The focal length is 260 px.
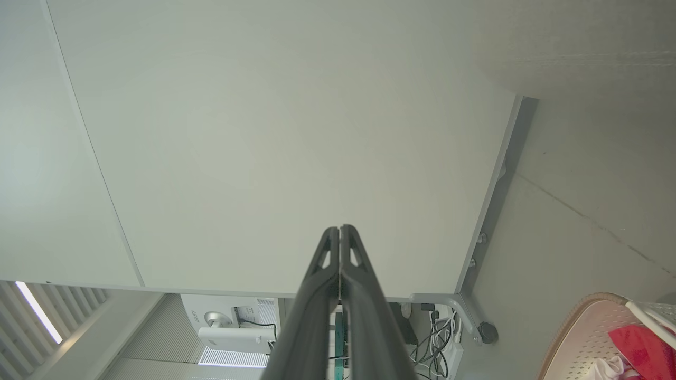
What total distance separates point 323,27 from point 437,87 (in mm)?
310

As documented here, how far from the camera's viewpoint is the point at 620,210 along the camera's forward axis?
0.43 metres

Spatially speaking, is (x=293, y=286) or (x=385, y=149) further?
(x=293, y=286)

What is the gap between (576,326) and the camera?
0.37 metres

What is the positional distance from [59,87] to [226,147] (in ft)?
1.40

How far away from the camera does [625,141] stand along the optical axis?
430 millimetres

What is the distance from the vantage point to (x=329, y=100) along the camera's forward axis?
65.6cm

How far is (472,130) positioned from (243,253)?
0.77 metres

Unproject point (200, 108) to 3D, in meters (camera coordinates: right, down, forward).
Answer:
(-0.342, -0.204, 0.658)

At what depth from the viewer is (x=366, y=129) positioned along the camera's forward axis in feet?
2.25

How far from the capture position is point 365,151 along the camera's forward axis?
709 mm

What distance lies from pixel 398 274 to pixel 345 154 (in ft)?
1.50

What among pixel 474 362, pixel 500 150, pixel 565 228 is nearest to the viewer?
pixel 565 228

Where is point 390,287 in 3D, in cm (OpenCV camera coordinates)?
(18.8, 34.2, 90.1)

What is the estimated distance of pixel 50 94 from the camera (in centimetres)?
62.5

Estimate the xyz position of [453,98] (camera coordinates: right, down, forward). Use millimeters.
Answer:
(298, -229, 656)

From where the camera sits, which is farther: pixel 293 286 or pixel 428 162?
pixel 293 286

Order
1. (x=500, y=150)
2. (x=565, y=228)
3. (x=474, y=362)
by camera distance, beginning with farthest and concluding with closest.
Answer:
(x=474, y=362)
(x=500, y=150)
(x=565, y=228)

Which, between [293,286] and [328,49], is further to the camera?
[293,286]

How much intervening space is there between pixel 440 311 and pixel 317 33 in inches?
46.16

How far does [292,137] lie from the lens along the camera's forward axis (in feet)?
2.27

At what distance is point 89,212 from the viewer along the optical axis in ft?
2.52

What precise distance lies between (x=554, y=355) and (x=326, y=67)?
71.0 centimetres
